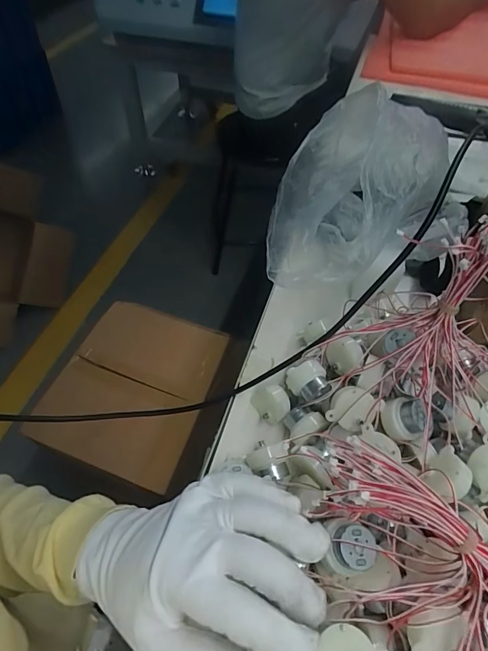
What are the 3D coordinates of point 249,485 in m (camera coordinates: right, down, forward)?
(0.004, 0.106, 0.259)

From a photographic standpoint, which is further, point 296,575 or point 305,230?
point 305,230

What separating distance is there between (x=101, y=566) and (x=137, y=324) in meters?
0.474

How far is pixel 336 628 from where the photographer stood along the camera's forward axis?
8.35 inches

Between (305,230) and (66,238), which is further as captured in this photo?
(66,238)

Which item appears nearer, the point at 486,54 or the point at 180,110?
the point at 486,54

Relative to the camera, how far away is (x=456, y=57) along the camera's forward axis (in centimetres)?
92.8

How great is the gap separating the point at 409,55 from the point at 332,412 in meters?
0.903

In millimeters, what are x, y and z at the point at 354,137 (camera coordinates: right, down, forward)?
(126, -214, 446)

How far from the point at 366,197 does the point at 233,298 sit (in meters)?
1.219

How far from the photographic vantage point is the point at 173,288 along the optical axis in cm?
158.5

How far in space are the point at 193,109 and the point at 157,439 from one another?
205.7cm

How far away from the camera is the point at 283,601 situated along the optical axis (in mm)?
209

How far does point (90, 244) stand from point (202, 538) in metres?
1.239

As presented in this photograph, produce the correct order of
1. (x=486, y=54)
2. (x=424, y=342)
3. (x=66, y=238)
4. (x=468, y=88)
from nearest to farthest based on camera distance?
(x=424, y=342) → (x=468, y=88) → (x=486, y=54) → (x=66, y=238)

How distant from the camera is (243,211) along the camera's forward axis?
1.630 metres

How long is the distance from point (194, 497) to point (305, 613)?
0.091 metres

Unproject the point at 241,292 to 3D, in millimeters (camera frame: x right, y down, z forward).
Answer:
(-11, -128, 1525)

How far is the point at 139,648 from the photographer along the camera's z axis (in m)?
0.219

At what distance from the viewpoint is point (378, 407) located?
0.968 feet

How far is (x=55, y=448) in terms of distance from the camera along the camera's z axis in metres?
0.557

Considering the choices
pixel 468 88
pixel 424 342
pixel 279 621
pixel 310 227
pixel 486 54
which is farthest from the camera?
pixel 486 54

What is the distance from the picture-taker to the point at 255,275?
1456 mm
